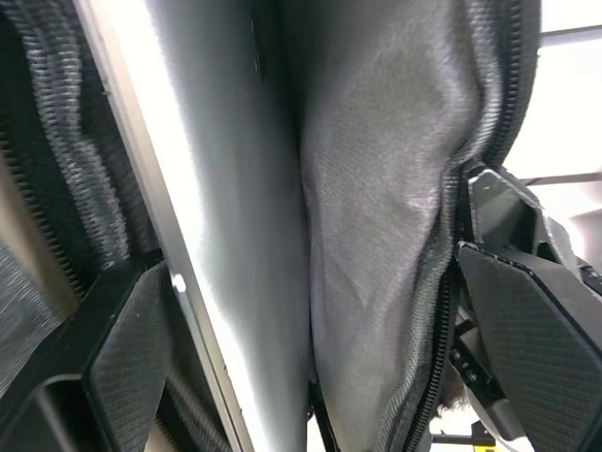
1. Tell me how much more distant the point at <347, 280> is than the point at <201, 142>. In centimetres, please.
About 4.1 cm further away.
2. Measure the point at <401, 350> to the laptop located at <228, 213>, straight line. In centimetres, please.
About 6.3 cm.
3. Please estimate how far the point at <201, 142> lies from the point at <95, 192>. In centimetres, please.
Estimated: 2.4 cm.
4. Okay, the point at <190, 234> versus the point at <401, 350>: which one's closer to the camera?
The point at <190, 234> is nearer.
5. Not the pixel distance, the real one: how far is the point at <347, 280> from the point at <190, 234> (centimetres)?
It's about 6.3 cm.
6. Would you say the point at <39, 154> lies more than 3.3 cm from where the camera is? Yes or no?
Yes.
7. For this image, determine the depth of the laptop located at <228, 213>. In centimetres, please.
It's roughly 10.0 cm from the lens.
